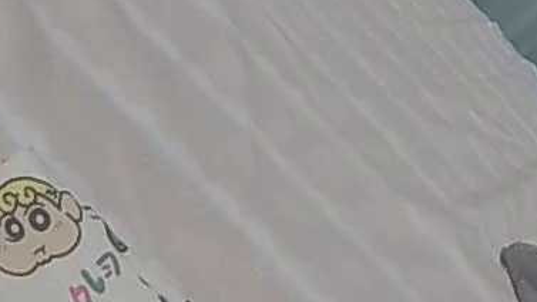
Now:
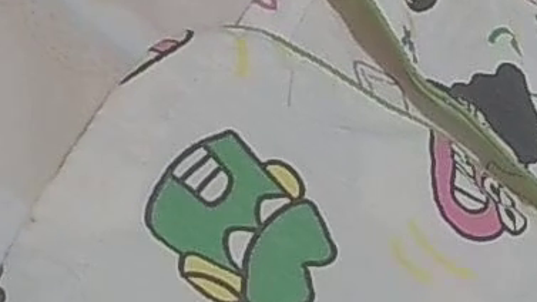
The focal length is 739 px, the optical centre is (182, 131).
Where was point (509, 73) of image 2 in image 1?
out of view
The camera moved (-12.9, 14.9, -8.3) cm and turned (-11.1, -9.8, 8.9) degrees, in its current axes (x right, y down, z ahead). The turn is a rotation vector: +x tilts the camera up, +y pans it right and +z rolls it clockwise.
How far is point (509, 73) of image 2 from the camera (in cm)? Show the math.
In image 1: out of view, so can't triangulate
Depth ~ 25.5 cm
